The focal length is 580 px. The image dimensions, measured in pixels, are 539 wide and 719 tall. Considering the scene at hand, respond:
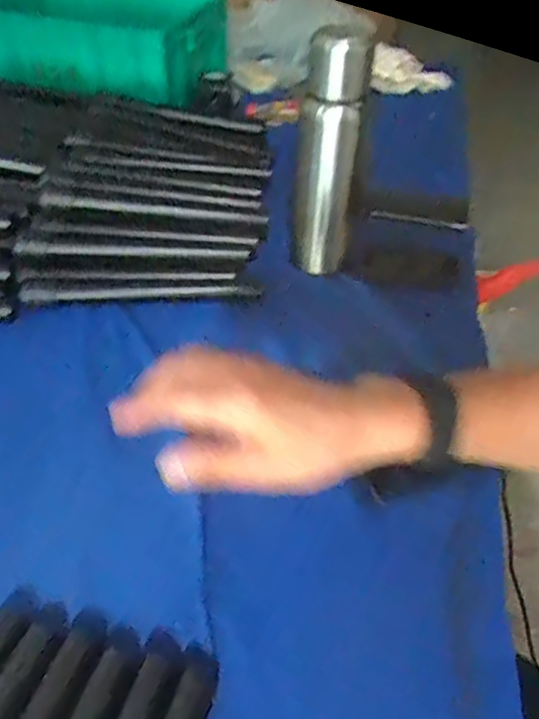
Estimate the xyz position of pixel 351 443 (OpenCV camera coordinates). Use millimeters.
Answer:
(50, 51, 354)

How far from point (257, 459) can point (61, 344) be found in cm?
31.6

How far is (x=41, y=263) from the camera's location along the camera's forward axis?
0.64 m

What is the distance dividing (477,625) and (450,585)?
3.1cm

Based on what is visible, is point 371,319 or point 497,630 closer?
point 497,630

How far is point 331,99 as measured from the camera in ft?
1.84

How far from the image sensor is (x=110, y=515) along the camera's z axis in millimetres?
423

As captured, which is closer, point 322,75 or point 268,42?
point 322,75

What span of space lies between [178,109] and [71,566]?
79.1 cm

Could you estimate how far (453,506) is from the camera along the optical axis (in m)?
0.41

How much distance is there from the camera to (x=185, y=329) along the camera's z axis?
609mm

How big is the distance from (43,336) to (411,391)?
379mm

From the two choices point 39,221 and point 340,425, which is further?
point 39,221

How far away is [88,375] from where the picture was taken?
54.5 cm

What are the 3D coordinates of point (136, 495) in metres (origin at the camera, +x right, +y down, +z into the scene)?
(-0.099, 0.101, 0.429)

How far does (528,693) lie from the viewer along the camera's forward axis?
1.517ft

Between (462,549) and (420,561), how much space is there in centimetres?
3.1

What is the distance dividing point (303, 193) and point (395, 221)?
253 mm

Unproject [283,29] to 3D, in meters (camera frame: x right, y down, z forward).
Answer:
(0.025, -0.602, 1.055)

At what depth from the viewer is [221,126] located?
3.163 ft

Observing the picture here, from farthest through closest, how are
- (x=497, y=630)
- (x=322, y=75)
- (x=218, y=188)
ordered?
(x=218, y=188), (x=322, y=75), (x=497, y=630)

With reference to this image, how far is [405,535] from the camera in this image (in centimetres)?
42.0

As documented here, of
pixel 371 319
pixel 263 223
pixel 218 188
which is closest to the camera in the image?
pixel 371 319
